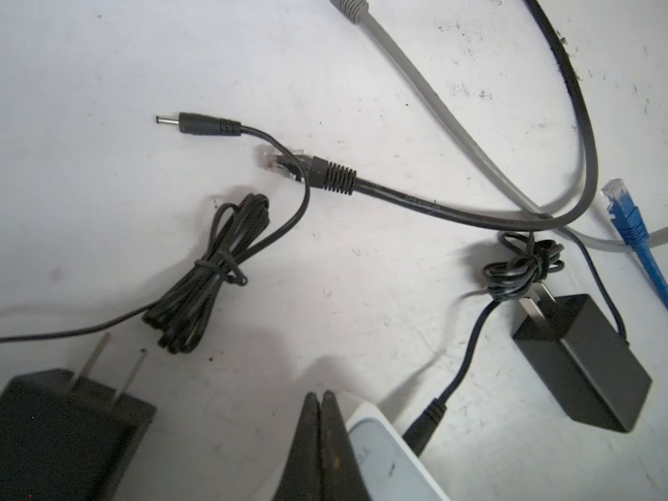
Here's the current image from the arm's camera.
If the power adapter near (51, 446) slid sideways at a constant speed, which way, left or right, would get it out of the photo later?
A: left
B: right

B

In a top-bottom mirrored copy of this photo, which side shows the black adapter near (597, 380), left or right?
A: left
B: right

B

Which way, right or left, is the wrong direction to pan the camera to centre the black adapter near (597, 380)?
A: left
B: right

A

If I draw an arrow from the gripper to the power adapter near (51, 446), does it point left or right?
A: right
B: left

B

